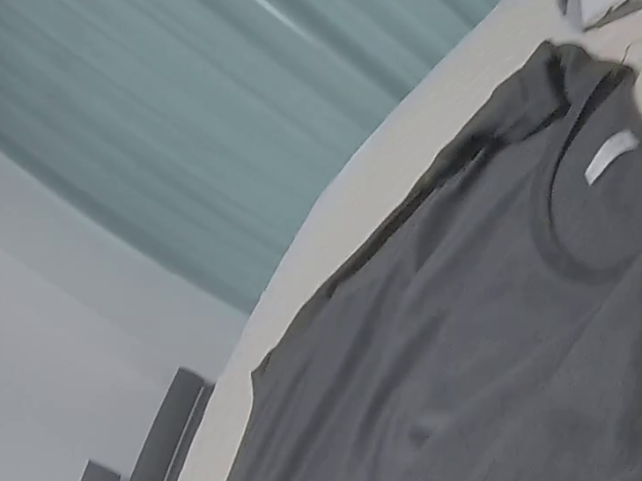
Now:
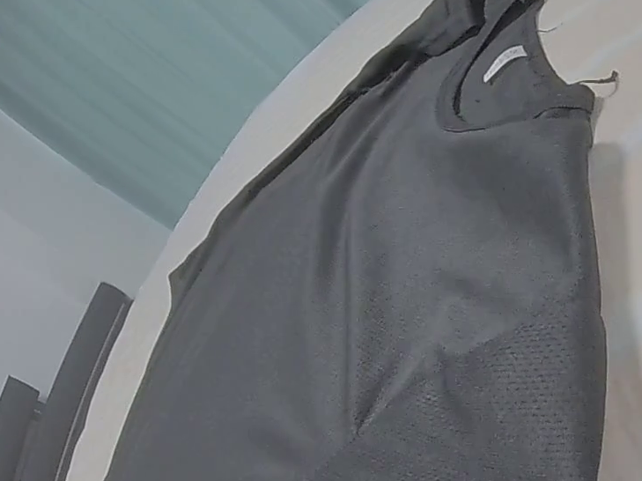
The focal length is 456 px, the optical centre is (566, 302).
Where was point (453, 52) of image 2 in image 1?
[536, 139]
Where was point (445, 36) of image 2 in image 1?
[525, 121]
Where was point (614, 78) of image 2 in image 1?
out of view
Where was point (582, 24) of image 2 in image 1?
out of view
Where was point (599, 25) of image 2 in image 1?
out of view
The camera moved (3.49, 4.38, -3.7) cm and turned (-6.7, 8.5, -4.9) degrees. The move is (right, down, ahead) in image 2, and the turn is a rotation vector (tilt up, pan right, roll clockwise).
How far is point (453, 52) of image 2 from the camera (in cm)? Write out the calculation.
In image 1: (536, 139)
Lens distortion: too large to triangulate
Depth by eye ≈ 32.1 cm
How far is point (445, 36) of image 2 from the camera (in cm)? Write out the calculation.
In image 1: (525, 121)
Lens distortion: too large to triangulate
Depth by eye ≈ 32.6 cm
